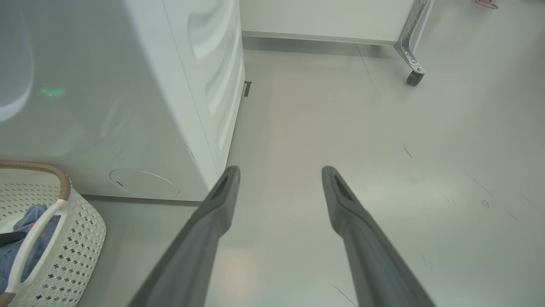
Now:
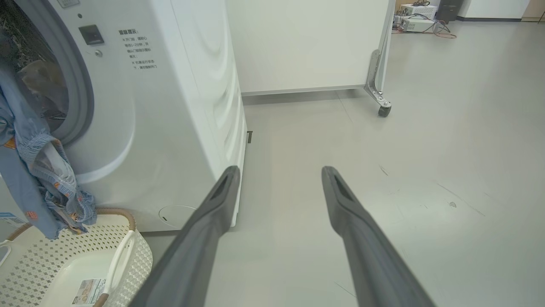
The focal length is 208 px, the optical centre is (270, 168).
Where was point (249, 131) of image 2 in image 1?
[247, 82]
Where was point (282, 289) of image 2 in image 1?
[267, 290]
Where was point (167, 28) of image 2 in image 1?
out of view
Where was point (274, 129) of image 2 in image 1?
[278, 83]
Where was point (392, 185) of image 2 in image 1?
[416, 171]
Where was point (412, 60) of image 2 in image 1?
[448, 24]
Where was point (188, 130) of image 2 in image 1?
[125, 43]
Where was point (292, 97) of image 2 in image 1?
[304, 47]
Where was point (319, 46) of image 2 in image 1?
out of view
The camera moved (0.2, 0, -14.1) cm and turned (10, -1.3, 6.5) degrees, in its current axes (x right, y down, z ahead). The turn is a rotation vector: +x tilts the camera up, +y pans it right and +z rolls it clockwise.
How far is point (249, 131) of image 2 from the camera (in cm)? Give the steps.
Match in image 1: (247, 82)
Lens distortion: small
With the camera's turn undone = (247, 82) rotated by (-10, 1.3, -6.5) degrees = (246, 125)
Disparity in y = 125 − 131 = -6 px, too small to triangulate
Estimated depth ≈ 95.4 cm
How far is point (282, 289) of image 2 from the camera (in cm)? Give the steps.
Match in image 1: (267, 290)
Lens distortion: small
With the camera's turn undone = (267, 290) rotated by (-10, 1.3, -6.5) degrees = (290, 344)
Disparity in y = 344 − 289 = 55 px
Pixels from centre = 344 − 168 = 176 px
Depth = (focal length × move down − pixels from centre × move ahead) / disparity = (208 × 0 − 176 × (-14.1)) / 55 = (0 − (-2481.6)) / 55 = 2481.6 / 55 = 45.1 cm
